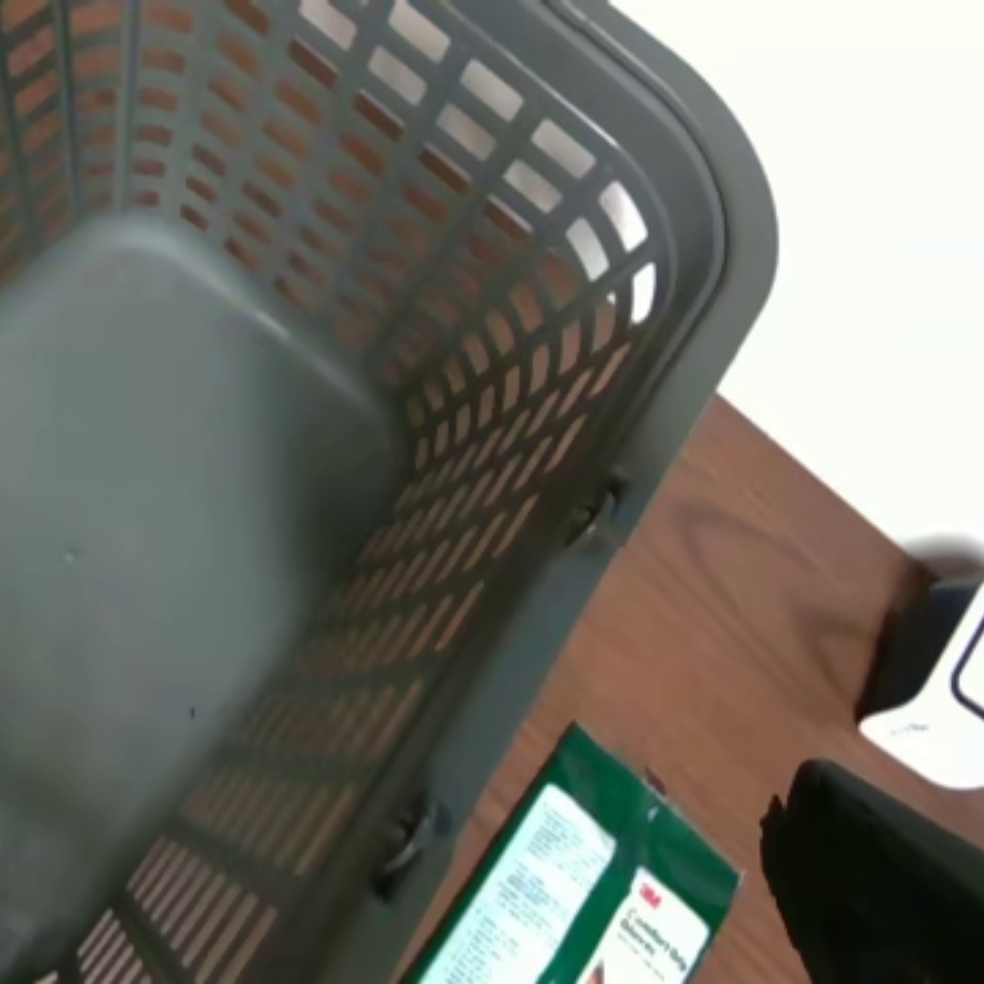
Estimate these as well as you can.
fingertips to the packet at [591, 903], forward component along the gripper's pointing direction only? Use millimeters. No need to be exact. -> 264
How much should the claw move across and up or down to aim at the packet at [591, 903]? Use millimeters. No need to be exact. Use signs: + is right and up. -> +111, -341
